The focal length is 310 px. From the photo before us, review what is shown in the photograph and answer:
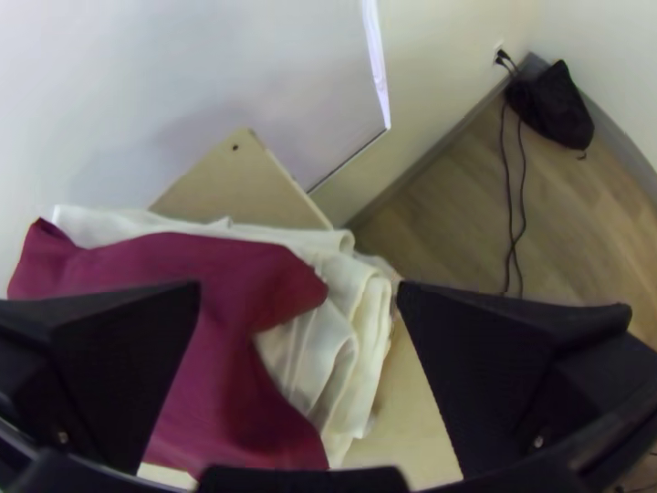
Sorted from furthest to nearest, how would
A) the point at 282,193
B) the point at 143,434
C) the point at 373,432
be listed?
the point at 282,193, the point at 373,432, the point at 143,434

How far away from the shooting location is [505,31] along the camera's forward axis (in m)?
0.699

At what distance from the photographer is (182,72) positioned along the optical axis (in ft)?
1.001

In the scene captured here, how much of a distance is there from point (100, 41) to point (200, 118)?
0.184 meters

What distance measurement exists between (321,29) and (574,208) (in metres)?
1.239

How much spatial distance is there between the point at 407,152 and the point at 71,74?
89.7cm

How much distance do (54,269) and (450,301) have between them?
20.9 cm

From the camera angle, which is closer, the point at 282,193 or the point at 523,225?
the point at 282,193

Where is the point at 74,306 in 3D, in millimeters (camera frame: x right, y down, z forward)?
(-54, 15, 50)

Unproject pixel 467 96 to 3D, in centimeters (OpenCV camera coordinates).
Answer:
(48.4, -49.1, 90.0)

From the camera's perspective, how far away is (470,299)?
0.237ft

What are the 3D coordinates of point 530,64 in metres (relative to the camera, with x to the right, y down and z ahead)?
(0.933, -0.768, 1.008)

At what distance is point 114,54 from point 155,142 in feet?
0.478

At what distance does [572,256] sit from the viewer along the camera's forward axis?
39.10 inches

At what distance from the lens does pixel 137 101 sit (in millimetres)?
293

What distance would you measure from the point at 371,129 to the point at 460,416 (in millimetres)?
679

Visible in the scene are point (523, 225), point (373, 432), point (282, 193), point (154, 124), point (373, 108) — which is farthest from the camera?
point (523, 225)

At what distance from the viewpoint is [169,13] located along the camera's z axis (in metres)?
0.231

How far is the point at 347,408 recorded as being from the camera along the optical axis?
0.591 feet

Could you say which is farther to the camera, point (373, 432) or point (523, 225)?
point (523, 225)

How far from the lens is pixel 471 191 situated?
1.126 metres

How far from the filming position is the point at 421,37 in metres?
0.506

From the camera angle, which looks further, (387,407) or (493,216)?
(493,216)
